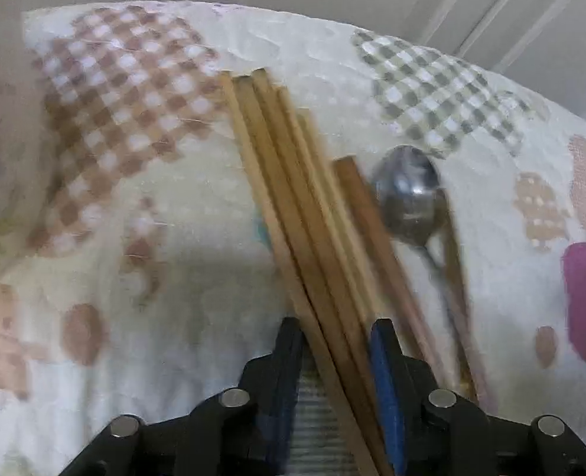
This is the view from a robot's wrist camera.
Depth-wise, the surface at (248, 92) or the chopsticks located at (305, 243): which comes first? chopsticks located at (305, 243)
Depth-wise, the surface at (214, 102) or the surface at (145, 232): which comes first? surface at (145, 232)
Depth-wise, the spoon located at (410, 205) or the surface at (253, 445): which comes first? surface at (253, 445)
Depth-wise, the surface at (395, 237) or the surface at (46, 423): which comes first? surface at (46, 423)
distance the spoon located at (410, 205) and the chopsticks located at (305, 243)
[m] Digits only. 0.045
